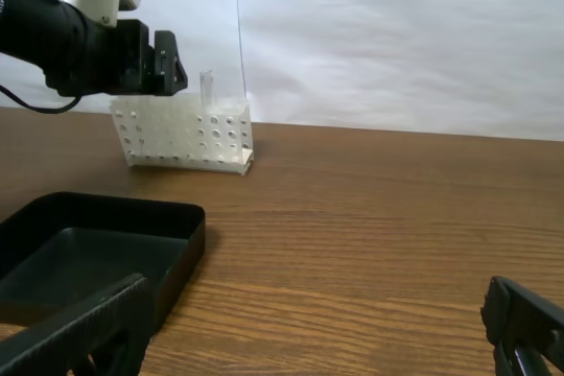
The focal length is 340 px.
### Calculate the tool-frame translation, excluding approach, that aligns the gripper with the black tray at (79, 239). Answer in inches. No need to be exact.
left 10; down 6

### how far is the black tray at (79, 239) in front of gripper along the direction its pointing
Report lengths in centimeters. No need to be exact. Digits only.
21

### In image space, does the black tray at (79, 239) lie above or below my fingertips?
above

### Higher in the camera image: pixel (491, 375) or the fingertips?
the fingertips

